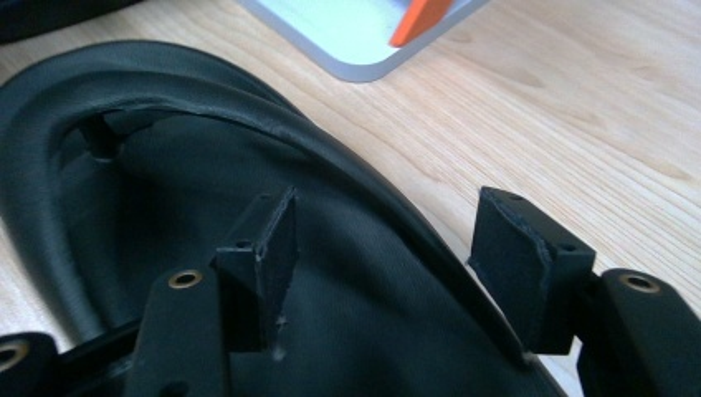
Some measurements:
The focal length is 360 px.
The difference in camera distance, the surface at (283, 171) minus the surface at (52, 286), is 3.8 centimeters.
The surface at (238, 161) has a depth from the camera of 15.2 centimeters.
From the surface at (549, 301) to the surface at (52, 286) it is 13.7 centimeters.
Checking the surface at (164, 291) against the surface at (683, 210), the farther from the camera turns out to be the surface at (683, 210).
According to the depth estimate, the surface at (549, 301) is 7.0 centimeters from the camera.
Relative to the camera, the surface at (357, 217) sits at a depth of 13.2 centimeters.
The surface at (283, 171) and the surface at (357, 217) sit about 3.9 centimeters from each other.
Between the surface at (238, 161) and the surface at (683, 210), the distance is 21.0 centimeters.
